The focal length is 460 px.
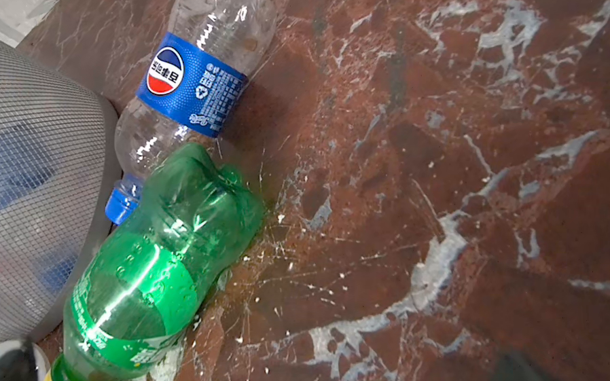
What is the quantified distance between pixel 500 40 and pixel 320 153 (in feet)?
0.33

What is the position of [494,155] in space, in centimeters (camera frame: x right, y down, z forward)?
(7.6, -1.5, 19.7)

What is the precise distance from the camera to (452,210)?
0.20m

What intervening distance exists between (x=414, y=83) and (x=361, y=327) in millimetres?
107

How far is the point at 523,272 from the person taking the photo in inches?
7.21

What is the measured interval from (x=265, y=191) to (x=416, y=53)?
0.352 ft

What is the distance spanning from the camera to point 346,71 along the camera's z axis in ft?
0.82

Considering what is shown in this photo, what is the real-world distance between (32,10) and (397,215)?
2.015 feet

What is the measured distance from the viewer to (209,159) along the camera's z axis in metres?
0.24

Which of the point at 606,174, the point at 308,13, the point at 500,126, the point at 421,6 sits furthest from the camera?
the point at 308,13

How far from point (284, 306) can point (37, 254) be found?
18.6cm

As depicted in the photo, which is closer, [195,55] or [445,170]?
[445,170]

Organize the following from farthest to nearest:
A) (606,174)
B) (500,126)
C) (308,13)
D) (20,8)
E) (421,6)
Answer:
(20,8), (308,13), (421,6), (500,126), (606,174)

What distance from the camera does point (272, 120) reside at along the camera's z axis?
27.4 cm

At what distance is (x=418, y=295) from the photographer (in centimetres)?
20.3

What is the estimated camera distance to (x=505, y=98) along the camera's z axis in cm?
19.9

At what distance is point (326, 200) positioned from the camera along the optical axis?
239 millimetres

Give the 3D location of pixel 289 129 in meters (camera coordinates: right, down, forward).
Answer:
(-0.010, -0.034, 0.264)

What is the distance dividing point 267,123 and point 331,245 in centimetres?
8.3

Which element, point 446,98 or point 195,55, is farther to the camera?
point 195,55

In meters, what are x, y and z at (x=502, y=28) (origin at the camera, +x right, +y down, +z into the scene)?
(0.087, -0.068, 0.206)

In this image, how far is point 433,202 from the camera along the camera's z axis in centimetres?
20.7
